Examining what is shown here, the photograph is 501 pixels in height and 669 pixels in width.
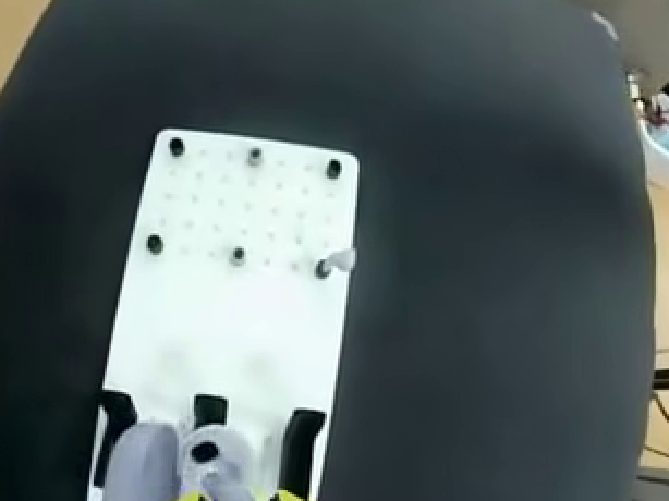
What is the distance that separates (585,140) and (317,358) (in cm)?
37.1

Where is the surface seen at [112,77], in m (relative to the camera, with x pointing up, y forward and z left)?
(0.163, 0.357, 0.187)

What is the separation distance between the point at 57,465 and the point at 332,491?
0.658 ft

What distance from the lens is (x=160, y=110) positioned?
1.159 ft

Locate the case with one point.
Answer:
(162, 469)

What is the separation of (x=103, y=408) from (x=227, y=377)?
8.6 centimetres

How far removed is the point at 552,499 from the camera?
1.052ft

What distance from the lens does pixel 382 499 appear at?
29.5cm

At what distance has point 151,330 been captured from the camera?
29.6 centimetres

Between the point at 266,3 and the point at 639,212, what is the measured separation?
440mm

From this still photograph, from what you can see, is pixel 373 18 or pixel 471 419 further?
pixel 373 18

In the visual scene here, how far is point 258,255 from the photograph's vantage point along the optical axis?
325 mm

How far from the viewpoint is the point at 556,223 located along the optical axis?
39.6cm

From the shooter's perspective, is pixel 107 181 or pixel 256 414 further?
pixel 107 181

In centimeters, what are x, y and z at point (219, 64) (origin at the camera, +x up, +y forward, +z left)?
(16.8, 37.7, 9.4)

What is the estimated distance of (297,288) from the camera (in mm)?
323

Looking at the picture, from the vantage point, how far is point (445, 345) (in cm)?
33.9

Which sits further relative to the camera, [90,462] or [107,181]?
[107,181]
